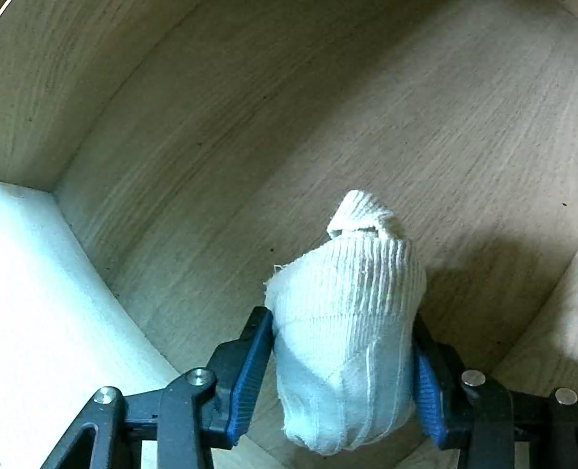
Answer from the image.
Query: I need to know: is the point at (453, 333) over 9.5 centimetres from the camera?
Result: Yep
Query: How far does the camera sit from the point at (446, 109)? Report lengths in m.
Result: Approx. 0.148 metres
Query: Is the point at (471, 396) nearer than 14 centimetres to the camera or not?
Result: Yep
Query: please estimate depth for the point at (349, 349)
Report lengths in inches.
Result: Approx. 3.6 inches
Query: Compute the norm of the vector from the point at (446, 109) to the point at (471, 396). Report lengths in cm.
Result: Approx. 14.0 centimetres
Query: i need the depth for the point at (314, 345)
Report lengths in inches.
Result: Approx. 3.8 inches
